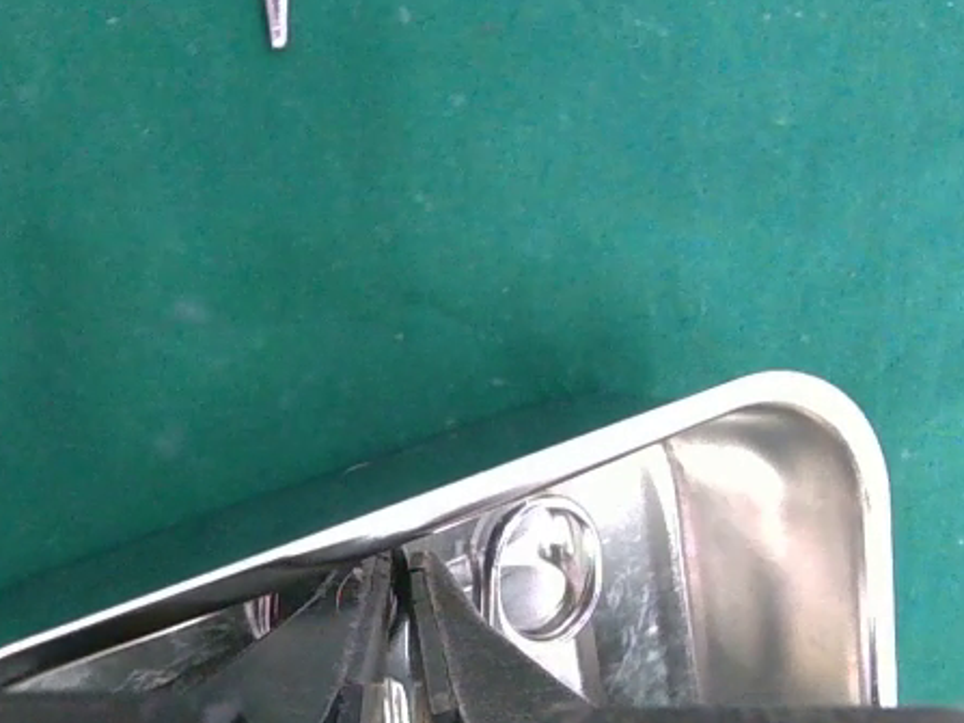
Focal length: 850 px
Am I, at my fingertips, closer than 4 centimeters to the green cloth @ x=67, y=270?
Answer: No.
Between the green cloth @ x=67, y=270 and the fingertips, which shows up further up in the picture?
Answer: The green cloth @ x=67, y=270.
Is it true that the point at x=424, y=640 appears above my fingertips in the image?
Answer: No.
